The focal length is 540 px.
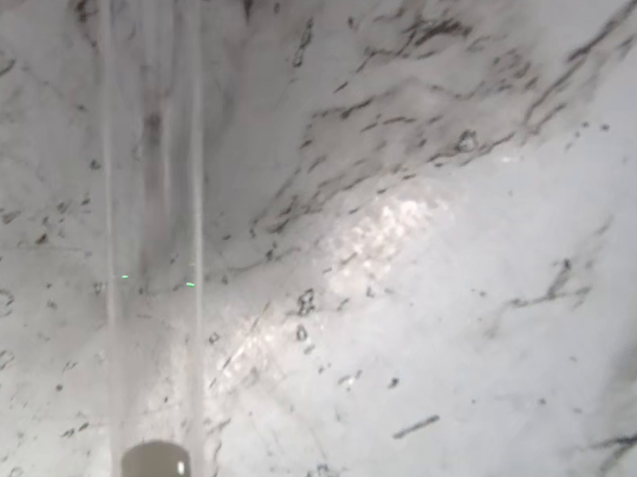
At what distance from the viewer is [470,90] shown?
0.417 ft

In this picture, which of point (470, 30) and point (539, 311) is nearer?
point (470, 30)

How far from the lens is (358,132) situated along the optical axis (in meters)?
0.126

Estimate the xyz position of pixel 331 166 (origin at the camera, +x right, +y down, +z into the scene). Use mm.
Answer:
(2, -15, 127)

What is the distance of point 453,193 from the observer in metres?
0.133

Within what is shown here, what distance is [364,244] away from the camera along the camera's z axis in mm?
134

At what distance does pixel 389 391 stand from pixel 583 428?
0.149 feet

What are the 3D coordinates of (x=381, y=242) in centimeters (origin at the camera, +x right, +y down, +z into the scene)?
(1.3, 0.1, 13.4)

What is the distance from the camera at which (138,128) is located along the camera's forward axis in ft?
0.386

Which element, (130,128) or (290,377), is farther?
(290,377)

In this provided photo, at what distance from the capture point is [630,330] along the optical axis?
149 millimetres

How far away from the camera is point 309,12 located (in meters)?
0.117

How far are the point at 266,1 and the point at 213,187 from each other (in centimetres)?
3.9

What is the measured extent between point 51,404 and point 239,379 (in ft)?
0.172

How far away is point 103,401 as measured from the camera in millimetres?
138

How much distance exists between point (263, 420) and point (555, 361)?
0.069 m

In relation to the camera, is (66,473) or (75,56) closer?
(75,56)

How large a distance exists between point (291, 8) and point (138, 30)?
3.3 centimetres

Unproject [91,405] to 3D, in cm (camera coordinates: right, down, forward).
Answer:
(-6.1, 4.3, 13.7)

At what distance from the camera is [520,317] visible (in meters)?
0.145

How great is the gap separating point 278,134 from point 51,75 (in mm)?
53
